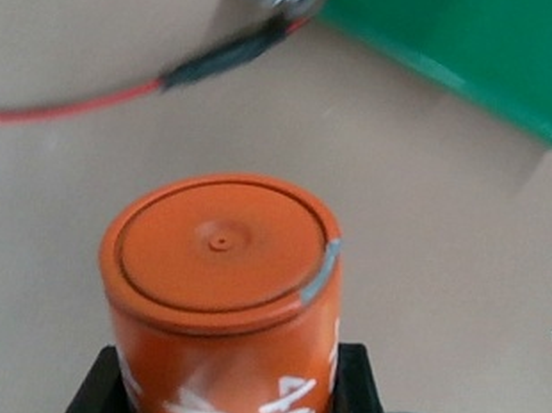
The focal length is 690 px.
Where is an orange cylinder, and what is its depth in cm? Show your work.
Position in the image: (219, 264)
Edges: (120, 357), (335, 357)
Size in pixels = 335 - 120 = 215 px
Physical size ~ 4.0 cm
Distance from the camera = focal length * physical size / size in pixels = 690 * 4.0 / 215 = 12.8 cm
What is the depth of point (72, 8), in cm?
28.5
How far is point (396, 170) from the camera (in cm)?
34.5
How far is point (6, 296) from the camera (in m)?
0.32
